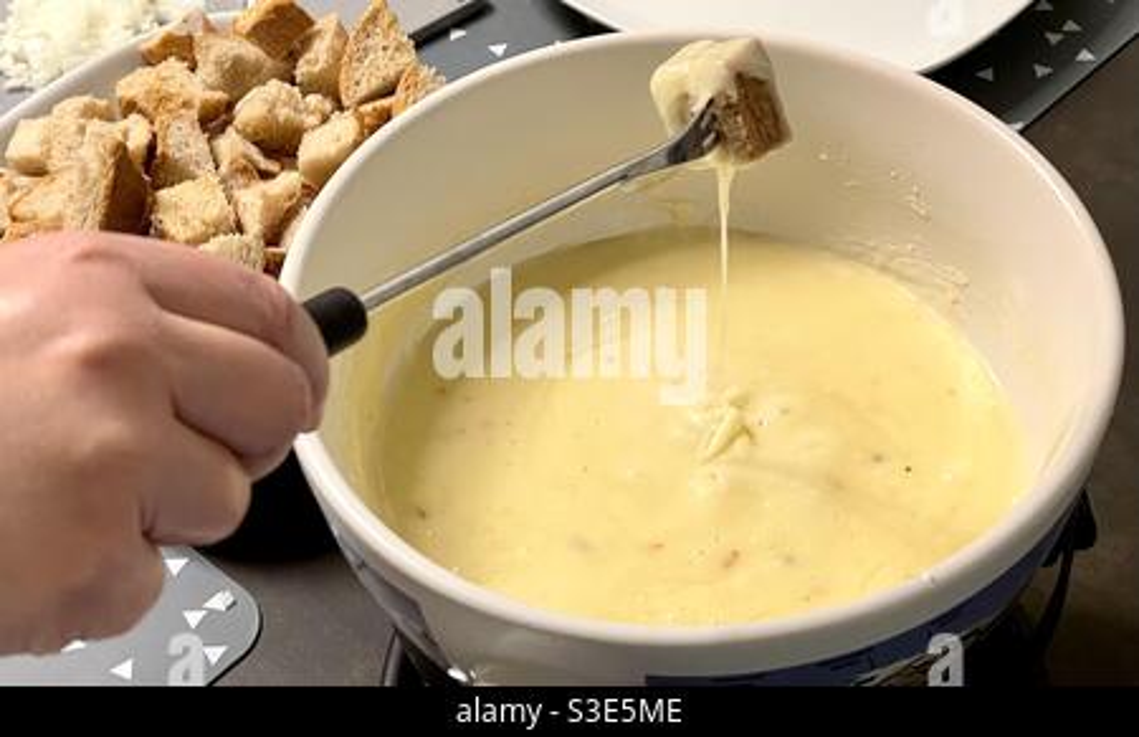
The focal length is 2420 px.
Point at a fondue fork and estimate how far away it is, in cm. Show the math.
Location: (355, 310)
Edges: (320, 325), (715, 127)
Size in the image = sqrt((715 - 320)^2 + (325 - 127)^2) = 442 px
Physical size ≈ 10.8 cm
Distance = focal length * physical size / size in the image = 2420 * 10.8 / 442 = 59.1 cm
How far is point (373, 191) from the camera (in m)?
0.718
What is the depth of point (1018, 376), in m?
0.725
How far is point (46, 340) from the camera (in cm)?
53.9
